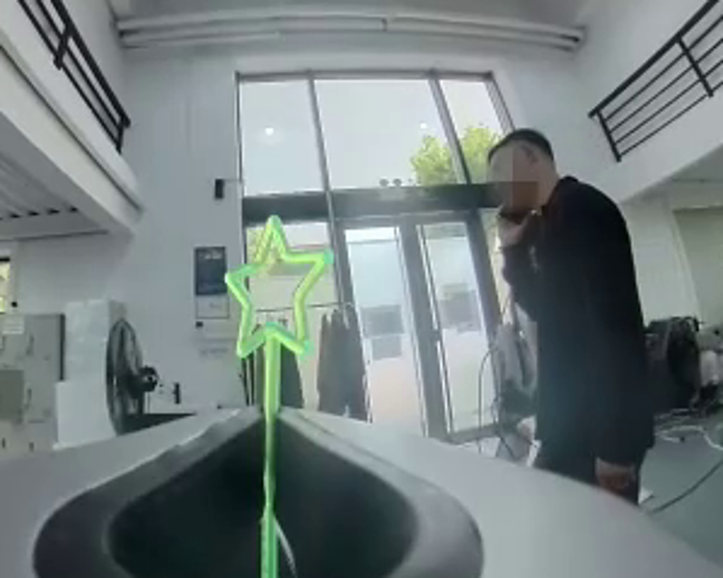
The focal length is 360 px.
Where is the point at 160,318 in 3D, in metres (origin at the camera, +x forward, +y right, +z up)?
(2.868, -1.716, -0.294)

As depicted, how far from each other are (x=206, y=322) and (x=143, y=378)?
40.86 inches

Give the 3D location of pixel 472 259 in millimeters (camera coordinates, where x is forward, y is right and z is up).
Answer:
(3962, 1198, 293)

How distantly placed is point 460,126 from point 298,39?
2244 millimetres

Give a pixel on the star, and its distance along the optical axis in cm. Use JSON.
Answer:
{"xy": [279, 286], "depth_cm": 334.1}

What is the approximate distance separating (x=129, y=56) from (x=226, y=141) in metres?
1.782

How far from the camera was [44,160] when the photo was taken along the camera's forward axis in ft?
5.117

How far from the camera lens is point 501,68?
4286mm

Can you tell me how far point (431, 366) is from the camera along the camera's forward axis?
3.654 m

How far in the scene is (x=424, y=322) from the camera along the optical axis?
146.03 inches

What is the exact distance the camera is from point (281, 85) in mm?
3827

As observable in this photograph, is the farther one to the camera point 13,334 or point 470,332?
point 470,332

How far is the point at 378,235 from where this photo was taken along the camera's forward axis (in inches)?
148.60

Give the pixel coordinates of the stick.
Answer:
[267, 518]

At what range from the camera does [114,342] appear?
6.385 feet

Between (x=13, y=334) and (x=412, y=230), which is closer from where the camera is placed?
(x=13, y=334)

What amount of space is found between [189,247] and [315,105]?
2.217 m

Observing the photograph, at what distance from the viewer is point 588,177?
4165 millimetres

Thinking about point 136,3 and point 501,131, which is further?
point 501,131
